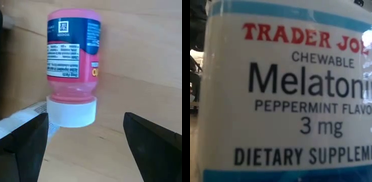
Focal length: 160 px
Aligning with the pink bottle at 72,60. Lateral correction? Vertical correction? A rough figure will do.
left: 0.01 m, up: 0.04 m

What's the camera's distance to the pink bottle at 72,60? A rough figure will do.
0.11 m

